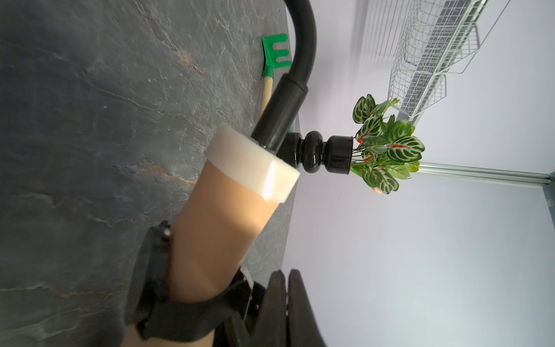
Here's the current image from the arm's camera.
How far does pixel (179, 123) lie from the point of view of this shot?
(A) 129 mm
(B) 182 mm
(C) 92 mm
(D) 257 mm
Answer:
(B)
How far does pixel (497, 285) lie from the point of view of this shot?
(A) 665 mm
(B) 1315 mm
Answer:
(A)
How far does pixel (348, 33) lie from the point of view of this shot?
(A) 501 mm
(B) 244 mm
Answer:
(A)
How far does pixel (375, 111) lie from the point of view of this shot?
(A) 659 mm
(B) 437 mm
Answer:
(B)
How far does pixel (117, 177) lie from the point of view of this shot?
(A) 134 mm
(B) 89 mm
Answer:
(A)
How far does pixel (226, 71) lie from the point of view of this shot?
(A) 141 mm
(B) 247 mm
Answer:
(B)
